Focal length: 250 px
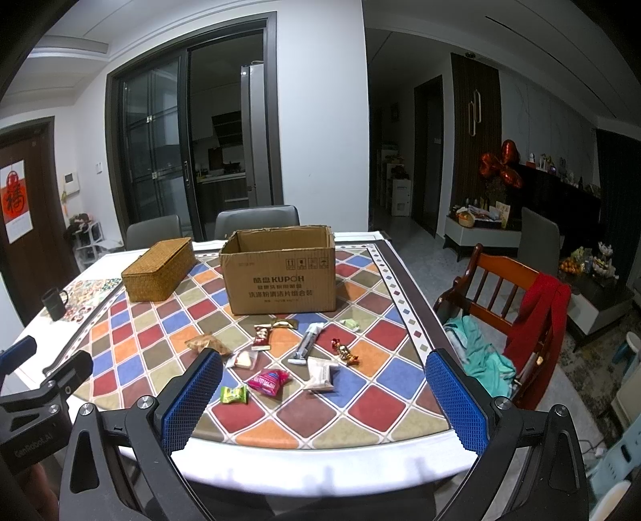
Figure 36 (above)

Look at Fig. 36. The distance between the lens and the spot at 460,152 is 2.084 metres.
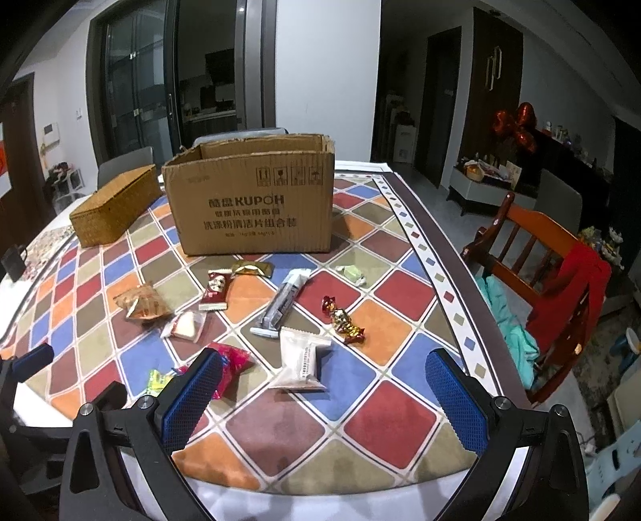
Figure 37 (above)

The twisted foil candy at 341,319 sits 0.253 metres from the camera.
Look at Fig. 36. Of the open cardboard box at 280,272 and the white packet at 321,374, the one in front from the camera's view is the white packet.
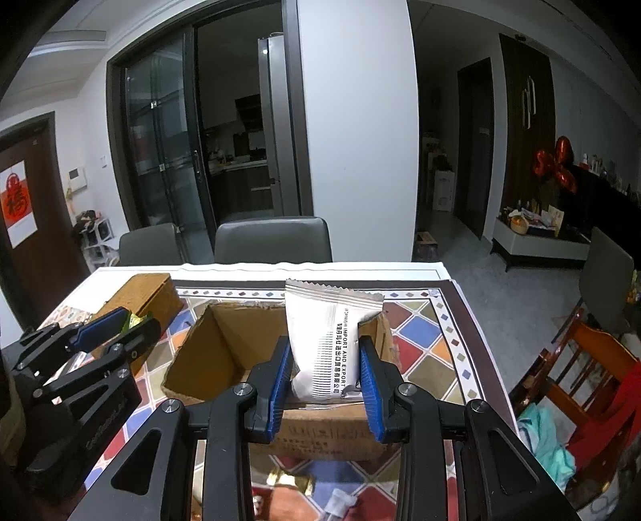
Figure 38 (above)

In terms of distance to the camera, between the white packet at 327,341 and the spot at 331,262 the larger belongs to the spot at 331,262.
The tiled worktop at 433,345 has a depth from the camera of 0.407 metres.
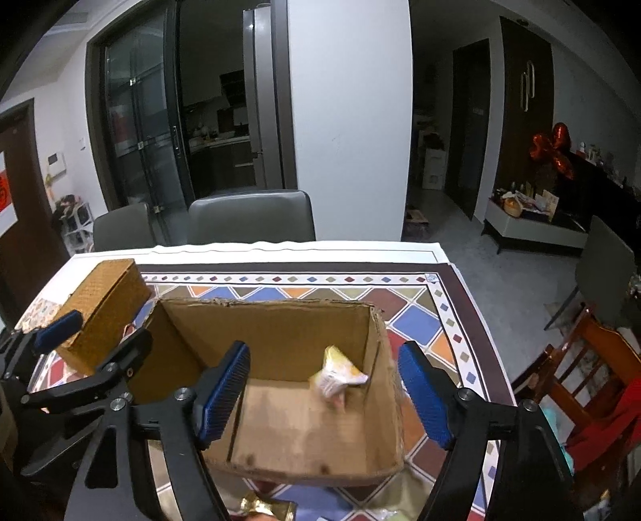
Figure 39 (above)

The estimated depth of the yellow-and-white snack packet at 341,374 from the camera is 0.240 metres.
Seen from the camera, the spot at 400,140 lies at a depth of 1.069 metres.
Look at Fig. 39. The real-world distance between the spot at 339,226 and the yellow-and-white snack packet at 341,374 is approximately 1.216 metres.
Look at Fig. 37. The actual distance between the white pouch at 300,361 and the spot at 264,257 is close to 0.194 metres.
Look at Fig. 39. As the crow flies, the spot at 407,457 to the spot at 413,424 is 0.045 metres.
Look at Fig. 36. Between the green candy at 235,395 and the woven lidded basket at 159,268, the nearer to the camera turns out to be the green candy.
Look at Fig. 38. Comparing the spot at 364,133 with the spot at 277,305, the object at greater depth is the spot at 364,133.
